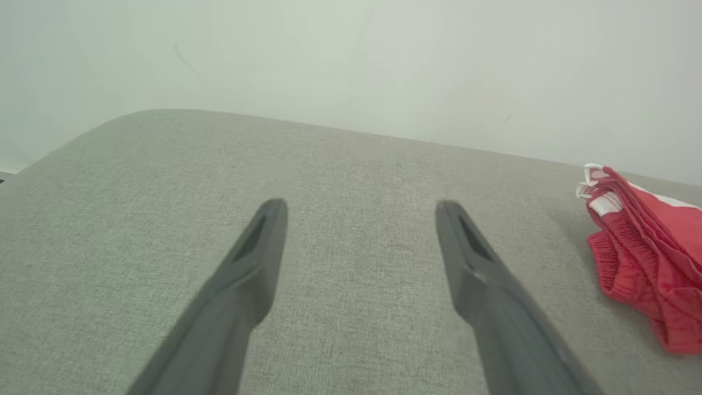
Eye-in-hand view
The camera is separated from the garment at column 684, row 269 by 22 cm.
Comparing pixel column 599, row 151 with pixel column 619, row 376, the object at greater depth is pixel column 599, row 151.
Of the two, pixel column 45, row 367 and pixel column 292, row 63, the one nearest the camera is pixel column 45, row 367.
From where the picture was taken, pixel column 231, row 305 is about 7 cm away.
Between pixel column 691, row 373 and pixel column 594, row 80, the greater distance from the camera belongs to pixel column 594, row 80.
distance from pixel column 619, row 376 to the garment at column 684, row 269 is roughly 8 cm
